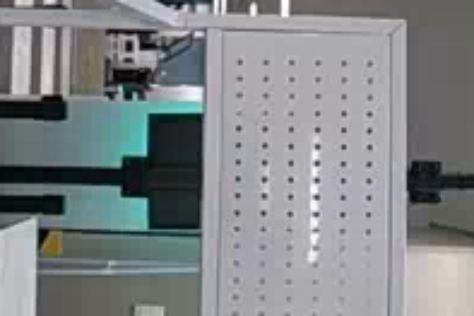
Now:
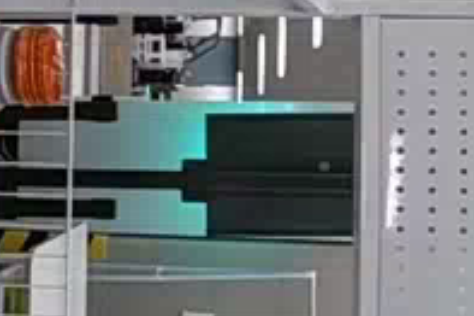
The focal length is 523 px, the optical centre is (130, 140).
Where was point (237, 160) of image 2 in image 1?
[176, 157]
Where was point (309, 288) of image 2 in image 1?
hidden
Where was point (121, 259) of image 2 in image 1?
[74, 254]
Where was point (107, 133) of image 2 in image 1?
[58, 132]
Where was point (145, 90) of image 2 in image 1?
[118, 89]
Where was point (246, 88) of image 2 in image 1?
hidden
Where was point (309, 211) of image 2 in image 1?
hidden
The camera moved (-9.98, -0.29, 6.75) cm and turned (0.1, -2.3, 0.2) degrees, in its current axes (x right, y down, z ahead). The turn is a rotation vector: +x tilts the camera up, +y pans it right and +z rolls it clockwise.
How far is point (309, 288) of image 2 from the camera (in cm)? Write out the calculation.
In image 1: hidden, so can't triangulate
Depth by eye ≈ 196.1 cm
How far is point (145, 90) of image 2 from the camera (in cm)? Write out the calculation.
In image 1: (118, 89)
Lens distortion: small
Corrected for the turn = (118, 89) rotated by (-0.1, 2.3, -0.2) degrees = (139, 90)
Shift in x = 139 − 145 = -6 px, too small to triangulate
Depth by eye ≈ 841.2 cm
